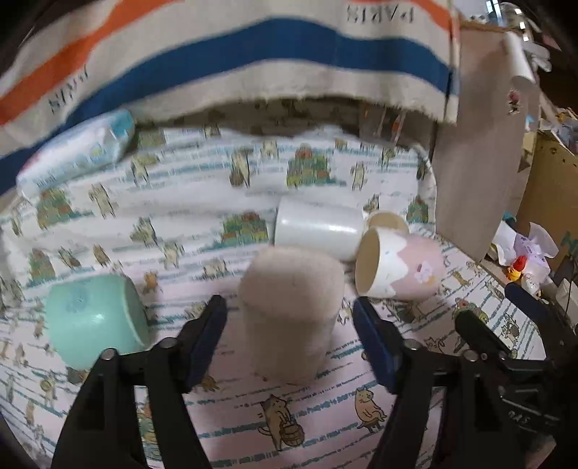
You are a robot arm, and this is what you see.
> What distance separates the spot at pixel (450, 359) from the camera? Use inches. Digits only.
2.4
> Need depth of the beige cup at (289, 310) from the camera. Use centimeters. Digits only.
11.7
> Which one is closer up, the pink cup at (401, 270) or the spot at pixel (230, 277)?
pink cup at (401, 270)
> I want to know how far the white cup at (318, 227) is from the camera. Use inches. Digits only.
10.8
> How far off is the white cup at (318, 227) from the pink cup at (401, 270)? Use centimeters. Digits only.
11.4
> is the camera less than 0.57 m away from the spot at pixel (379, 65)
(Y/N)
Y
